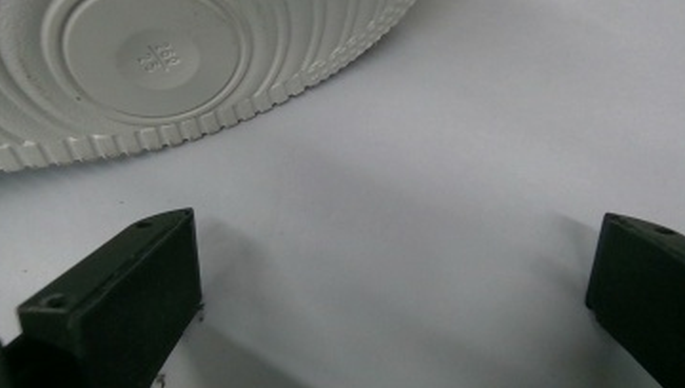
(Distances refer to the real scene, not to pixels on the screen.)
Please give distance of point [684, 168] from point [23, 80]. 18.0 centimeters
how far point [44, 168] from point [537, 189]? 15.0 centimeters
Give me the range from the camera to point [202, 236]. 11.4 centimeters
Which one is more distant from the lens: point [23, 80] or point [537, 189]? point [537, 189]
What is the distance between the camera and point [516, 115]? 13.2 centimeters
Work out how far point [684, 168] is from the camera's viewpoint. 12.4 centimeters
